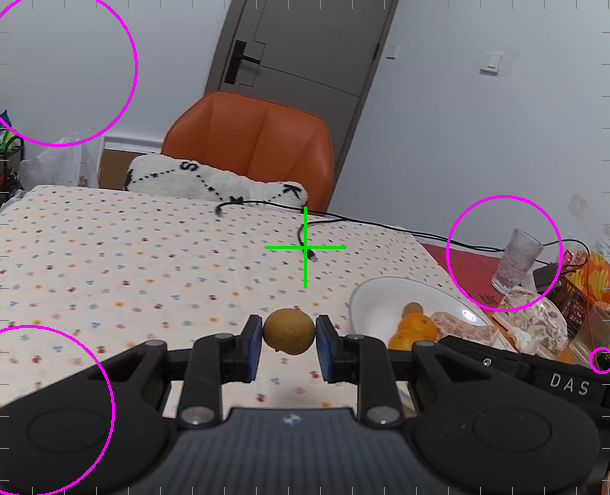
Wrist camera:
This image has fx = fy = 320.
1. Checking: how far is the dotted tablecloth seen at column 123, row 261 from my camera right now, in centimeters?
Measured from the camera, the dotted tablecloth seen at column 123, row 261 is 29.5 centimetres away.
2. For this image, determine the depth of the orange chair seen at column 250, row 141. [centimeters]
The orange chair seen at column 250, row 141 has a depth from the camera of 85.6 centimetres.
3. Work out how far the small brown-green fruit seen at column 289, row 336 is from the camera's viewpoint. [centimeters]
From the viewpoint of this photo, the small brown-green fruit seen at column 289, row 336 is 14.4 centimetres away.
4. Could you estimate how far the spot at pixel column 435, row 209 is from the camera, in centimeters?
From where the picture was taken, the spot at pixel column 435, row 209 is about 118.6 centimetres away.
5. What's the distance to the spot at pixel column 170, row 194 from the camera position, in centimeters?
The z-distance from the camera to the spot at pixel column 170, row 194 is 70.8 centimetres.
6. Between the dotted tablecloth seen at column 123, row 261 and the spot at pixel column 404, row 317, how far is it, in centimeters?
Straight-line distance, the spot at pixel column 404, row 317 to the dotted tablecloth seen at column 123, row 261: 31.6 centimetres.
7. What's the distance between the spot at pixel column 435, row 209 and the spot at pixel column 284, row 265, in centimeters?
Straight-line distance, the spot at pixel column 435, row 209 to the spot at pixel column 284, row 265: 97.9 centimetres.
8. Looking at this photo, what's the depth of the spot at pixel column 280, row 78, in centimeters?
The estimated depth of the spot at pixel column 280, row 78 from the camera is 148.5 centimetres.
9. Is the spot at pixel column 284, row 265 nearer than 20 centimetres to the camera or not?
No.
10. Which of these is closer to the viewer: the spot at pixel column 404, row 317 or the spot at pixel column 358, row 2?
Looking at the spot at pixel column 404, row 317 and the spot at pixel column 358, row 2, what sits nearer the lens is the spot at pixel column 404, row 317.
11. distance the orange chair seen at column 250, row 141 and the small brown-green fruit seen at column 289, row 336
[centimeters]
The orange chair seen at column 250, row 141 and the small brown-green fruit seen at column 289, row 336 are 80.1 centimetres apart.
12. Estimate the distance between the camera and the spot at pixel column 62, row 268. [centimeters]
The spot at pixel column 62, row 268 sits 24.9 centimetres from the camera.
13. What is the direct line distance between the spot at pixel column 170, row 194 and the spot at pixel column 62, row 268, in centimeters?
The spot at pixel column 170, row 194 and the spot at pixel column 62, row 268 are 48.8 centimetres apart.
